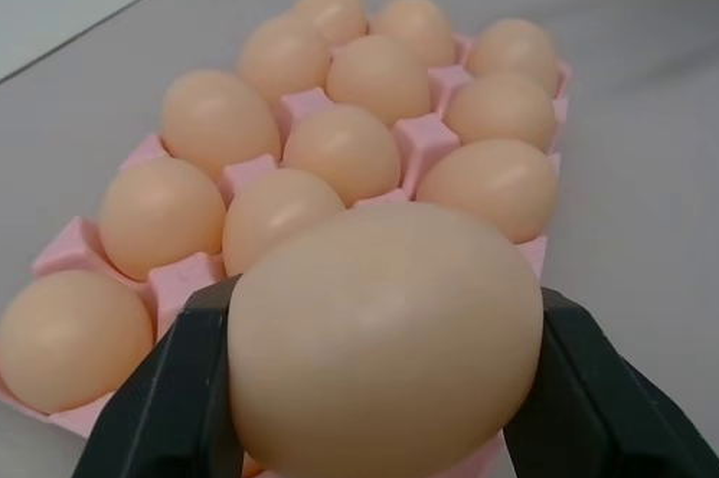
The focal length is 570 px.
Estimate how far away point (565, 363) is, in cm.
7.0
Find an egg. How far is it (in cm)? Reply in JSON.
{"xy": [382, 344], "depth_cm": 6.8}
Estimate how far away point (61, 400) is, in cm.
13.1
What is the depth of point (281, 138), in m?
0.203
